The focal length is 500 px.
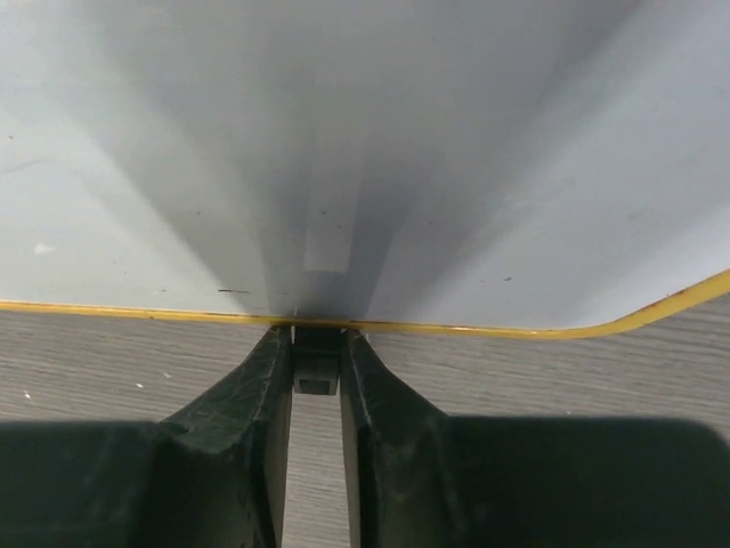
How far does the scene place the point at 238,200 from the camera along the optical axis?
10.2 cm

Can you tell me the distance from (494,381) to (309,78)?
0.402 feet

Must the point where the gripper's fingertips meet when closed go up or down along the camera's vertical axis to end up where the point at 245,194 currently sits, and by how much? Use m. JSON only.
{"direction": "up", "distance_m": 0.036}

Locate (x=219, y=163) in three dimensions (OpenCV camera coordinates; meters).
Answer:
(-0.028, -0.021, 0.093)

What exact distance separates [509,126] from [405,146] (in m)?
0.018

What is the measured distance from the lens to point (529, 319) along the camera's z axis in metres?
0.146

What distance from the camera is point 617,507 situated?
0.108 ft

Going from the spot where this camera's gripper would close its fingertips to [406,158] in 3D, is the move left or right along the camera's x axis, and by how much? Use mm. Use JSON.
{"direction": "right", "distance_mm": 22}

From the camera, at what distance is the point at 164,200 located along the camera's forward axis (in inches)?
4.03

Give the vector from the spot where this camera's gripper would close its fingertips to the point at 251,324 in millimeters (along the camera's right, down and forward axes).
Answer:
(-23, -3, 13)

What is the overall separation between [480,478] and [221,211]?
0.084 m

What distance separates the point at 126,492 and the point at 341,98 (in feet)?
0.215

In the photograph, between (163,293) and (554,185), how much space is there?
105 mm

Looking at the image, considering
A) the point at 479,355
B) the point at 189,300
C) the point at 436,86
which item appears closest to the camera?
the point at 436,86

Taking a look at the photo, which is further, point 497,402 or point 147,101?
point 497,402

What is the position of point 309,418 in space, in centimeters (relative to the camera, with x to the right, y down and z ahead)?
(-2.0, 5.1, 17.2)

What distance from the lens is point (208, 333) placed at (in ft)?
0.532

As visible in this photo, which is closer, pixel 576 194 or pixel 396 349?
pixel 576 194

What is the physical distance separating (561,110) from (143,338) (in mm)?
143

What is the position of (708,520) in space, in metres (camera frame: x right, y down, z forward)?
(0.022, 0.016, 0.033)

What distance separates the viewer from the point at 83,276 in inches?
5.14

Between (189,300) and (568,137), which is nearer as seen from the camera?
(568,137)

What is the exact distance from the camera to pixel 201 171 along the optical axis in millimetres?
95

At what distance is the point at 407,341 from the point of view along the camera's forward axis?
0.163 m

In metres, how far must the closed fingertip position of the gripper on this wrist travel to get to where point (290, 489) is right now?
0.071

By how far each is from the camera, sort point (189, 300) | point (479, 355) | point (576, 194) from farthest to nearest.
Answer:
point (479, 355), point (189, 300), point (576, 194)

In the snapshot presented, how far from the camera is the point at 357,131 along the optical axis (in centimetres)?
8.7
